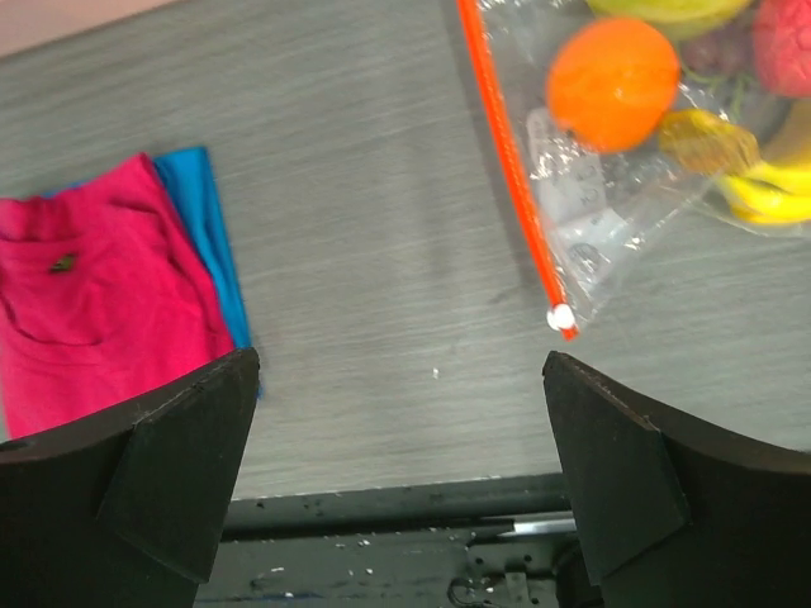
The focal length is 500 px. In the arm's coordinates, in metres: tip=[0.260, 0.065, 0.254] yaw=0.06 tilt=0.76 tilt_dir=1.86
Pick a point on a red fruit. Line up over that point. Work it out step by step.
Red fruit: pixel (781, 28)
Spot straight below the gripper: (468, 285)
Error right in the picture ≈ 0.164 m
Error up in the picture ≈ 0.146 m
Picture right, in the arm's axes = (cos(yaw), sin(yaw)) = (cos(0.06), sin(0.06)) = (0.998, 0.060)
Picture up, in the arm's axes = (-sin(yaw), cos(yaw)) = (-0.060, 0.998)
Move = error right × picture right + error up × picture up = 0.164 × (0.998, 0.060) + 0.146 × (-0.060, 0.998) = (0.155, 0.156) m
Goal = tip + move = (0.260, 0.065) + (0.155, 0.156) = (0.415, 0.221) m
Length of the move = √(0.155² + 0.156²) = 0.220 m
Lined up before the move (within 0.02 m)? 0.220 ≥ 0.02, so no
